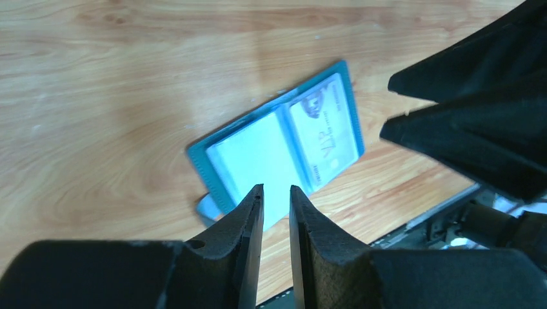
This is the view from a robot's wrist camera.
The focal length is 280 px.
Q1. What's the depth of the pale credit card at 326,132 in this frame (centimetres)? Format: JSON
A1. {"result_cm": 25.1}

Q2. Is the point at 464,86 or is the point at 31,73 the farther one from the camera? Format: JSON
A2. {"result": "point at 464,86"}

Q3. Quick one: depth of the point at 261,199 (centimetres)? Format: JSON
A3. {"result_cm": 12.0}

